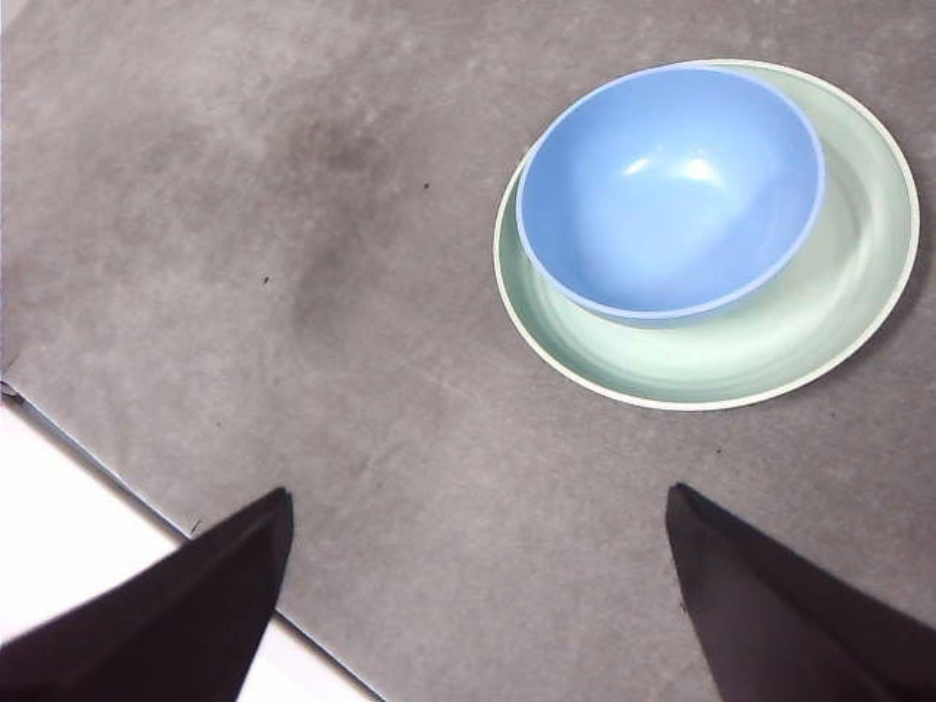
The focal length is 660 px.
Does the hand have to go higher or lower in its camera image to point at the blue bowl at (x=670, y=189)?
up
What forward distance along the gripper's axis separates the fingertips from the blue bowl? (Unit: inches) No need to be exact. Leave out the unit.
11
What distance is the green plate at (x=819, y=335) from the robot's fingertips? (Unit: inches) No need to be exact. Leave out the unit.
10
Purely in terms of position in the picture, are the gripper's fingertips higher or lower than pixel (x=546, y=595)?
higher
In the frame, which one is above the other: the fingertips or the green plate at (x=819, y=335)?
the green plate at (x=819, y=335)
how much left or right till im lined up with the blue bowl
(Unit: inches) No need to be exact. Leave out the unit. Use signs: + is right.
4
